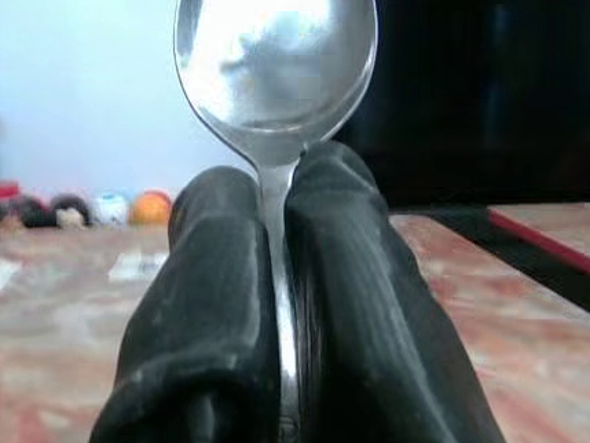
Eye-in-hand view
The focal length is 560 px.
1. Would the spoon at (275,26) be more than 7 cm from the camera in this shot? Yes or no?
Yes
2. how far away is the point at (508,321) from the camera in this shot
Around 55.1 cm
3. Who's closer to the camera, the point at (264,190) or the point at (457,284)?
The point at (264,190)
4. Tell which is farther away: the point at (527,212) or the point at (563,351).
The point at (527,212)
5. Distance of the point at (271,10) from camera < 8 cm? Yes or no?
No
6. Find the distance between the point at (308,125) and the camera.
Around 10.7 cm
